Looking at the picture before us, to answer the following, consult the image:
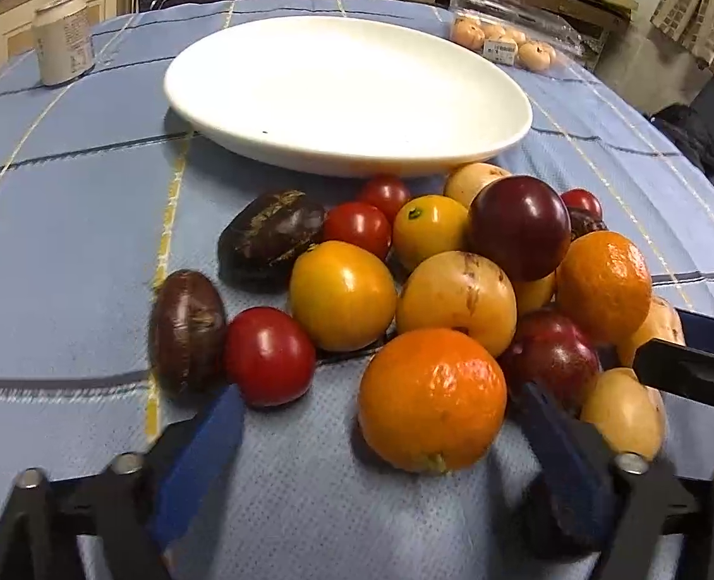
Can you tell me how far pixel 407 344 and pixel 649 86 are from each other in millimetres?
1780

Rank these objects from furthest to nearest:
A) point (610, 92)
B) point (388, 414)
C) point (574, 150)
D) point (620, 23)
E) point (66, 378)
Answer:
1. point (620, 23)
2. point (610, 92)
3. point (574, 150)
4. point (66, 378)
5. point (388, 414)

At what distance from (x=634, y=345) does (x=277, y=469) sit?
0.499 ft

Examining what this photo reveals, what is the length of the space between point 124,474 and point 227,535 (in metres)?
0.055

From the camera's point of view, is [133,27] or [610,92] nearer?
[133,27]

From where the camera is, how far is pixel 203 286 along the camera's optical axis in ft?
0.394

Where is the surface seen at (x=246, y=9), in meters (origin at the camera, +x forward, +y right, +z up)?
(0.412, -0.158, 0.377)

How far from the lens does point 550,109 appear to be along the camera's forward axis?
326 millimetres

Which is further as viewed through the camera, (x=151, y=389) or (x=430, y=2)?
(x=430, y=2)

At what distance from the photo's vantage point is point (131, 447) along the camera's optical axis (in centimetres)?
11.4

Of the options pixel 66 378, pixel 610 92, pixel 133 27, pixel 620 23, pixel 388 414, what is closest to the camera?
pixel 388 414

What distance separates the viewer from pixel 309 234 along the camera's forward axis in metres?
0.147

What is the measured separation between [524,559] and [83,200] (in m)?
0.271

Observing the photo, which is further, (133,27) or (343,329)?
(133,27)

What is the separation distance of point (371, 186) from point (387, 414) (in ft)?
0.356

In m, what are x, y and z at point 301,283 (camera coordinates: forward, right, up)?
(0.127, -0.018, 0.002)

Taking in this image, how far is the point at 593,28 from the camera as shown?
112.3 centimetres

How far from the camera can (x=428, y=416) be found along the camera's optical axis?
99 mm

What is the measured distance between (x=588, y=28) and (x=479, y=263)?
67.88 inches

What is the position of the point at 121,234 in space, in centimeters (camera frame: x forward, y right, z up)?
(16.8, -11.8, 2.6)

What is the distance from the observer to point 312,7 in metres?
0.437

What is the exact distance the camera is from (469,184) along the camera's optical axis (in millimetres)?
172

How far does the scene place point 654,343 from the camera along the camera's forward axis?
0.371 ft
